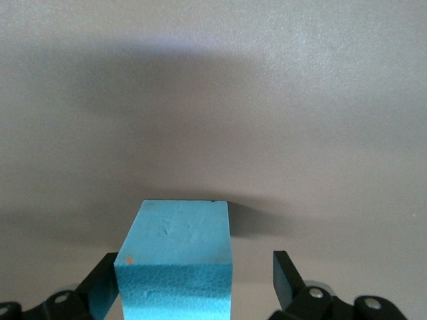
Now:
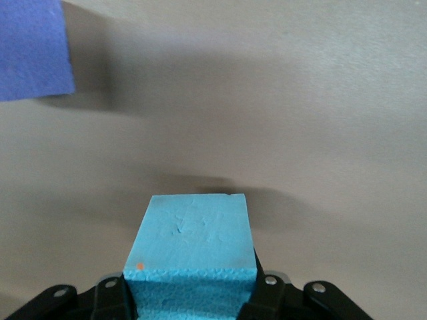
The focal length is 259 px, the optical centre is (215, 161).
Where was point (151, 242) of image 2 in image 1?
moved
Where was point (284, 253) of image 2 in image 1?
[81, 230]
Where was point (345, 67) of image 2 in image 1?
[61, 16]
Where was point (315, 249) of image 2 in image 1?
[110, 222]
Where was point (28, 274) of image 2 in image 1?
out of view
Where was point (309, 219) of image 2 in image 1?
[91, 190]
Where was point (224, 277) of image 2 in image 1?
moved
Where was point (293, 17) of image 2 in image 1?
out of view
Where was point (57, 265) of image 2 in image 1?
out of view
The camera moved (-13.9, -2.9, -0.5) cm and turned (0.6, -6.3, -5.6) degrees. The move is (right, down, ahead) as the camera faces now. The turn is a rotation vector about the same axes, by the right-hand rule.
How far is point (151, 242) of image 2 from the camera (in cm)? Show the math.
In image 1: it moved, so can't triangulate
Depth by eye ~ 12.5 cm
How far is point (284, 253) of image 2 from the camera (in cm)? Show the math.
In image 1: (81, 230)
Lens distortion: small
Corrected for the turn = (81, 230) rotated by (-0.6, 6.3, 5.6) degrees = (109, 218)
Disparity in x = 109 - 284 = -175 px
Pixels from centre = 109 - 215 = -106 px
Depth = (focal length * move right - pixels from centre * move ahead) / disparity = (259 * (-13.9) - (-106) * (-0.5)) / (-175) = (-3600.1 - 53) / (-175) = -3653.1 / (-175) = 20.9 cm
